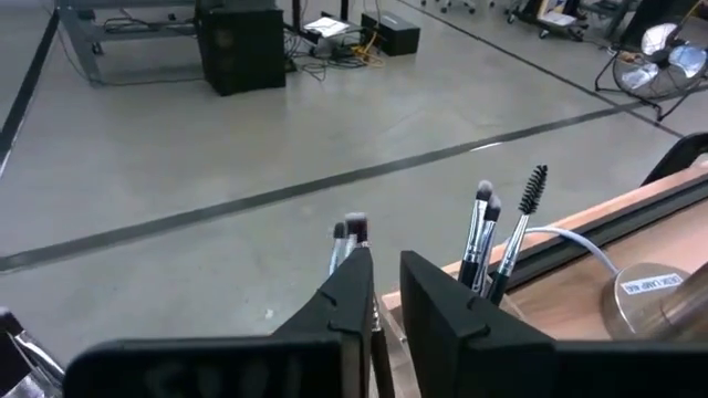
[INFO] greater camera distance (the spot at x=572, y=194, the spot at x=399, y=63): The spot at x=399, y=63.
[INFO] depth to the spot at x=104, y=65: 235 centimetres.
[INFO] sensor-to-spot at x=45, y=216 distance: 136 centimetres.
